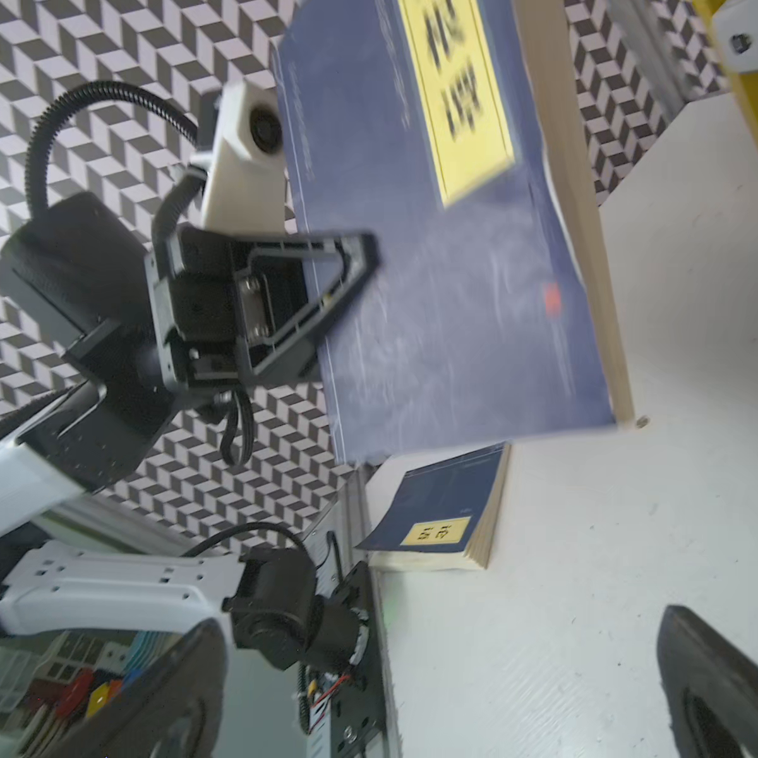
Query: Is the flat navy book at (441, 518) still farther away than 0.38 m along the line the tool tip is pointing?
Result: No.
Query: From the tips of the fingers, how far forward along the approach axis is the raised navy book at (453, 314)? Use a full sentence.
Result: Moving straight along its axis, the tool tip reaches the level of the raised navy book at (453, 314) after 3.1 in.
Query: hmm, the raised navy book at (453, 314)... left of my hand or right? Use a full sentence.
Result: Relative to the end effector, the raised navy book at (453, 314) falls on the right.
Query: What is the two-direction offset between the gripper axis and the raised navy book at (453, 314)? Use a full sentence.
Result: It's 0.8 in to the right and 1.7 in up in the gripper's frame.
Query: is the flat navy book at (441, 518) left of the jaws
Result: No.
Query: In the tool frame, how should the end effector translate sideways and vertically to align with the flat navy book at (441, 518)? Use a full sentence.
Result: The gripper should go 1.9 in to the right and 8.4 in down.
